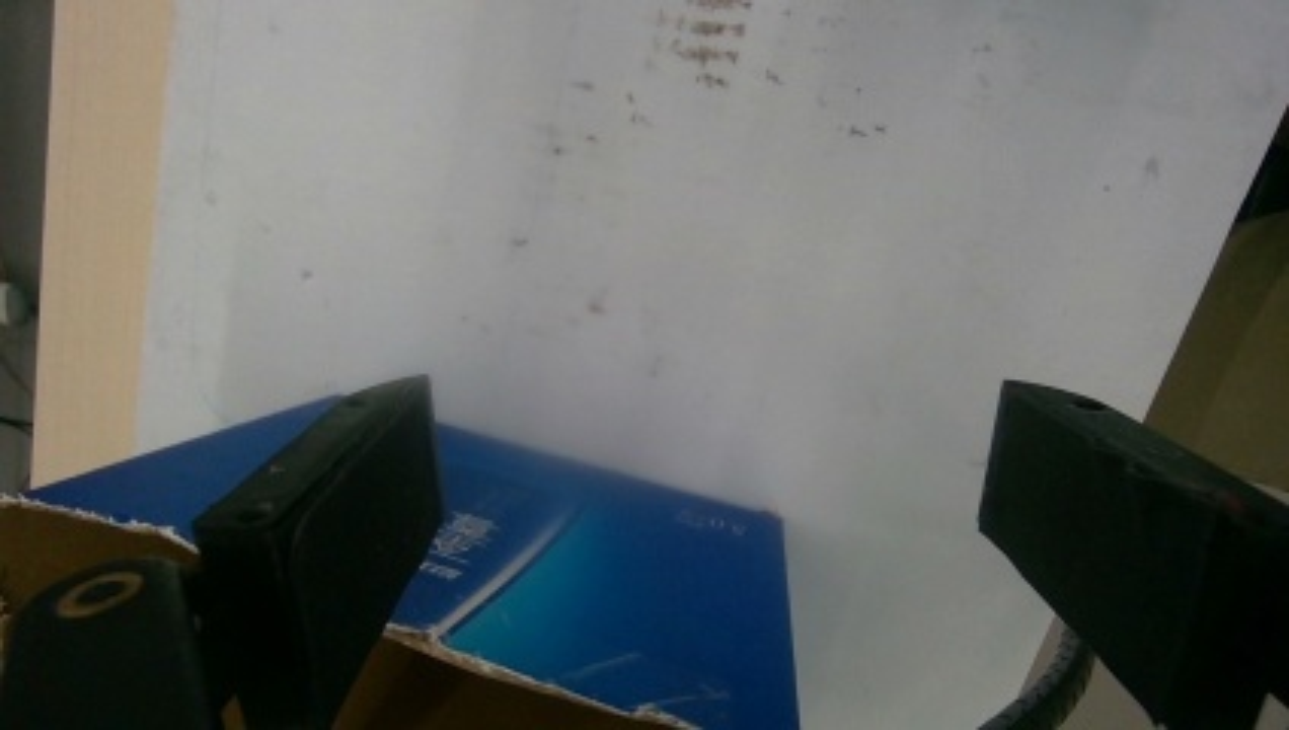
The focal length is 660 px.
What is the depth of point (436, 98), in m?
0.318
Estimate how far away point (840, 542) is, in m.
0.328
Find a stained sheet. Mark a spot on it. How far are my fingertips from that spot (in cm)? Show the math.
Where the fingertips would meet: pixel (701, 409), depth: about 11.4 cm
Stained sheet: pixel (685, 229), depth: about 31.1 cm
Ahead = object depth - fingertip depth = 31.1 - 11.4 = 19.7 cm
Right of the fingertips: about 0.9 cm
Down from the fingertips: about -7.1 cm
Distance = sqrt(ahead^2 + right^2 + down^2) = sqrt(19.7^2 + 0.9^2 + (-7.1)^2) = 21.0 cm
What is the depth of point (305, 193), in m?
0.337
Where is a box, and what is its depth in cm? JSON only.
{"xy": [609, 594], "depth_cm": 23.3}
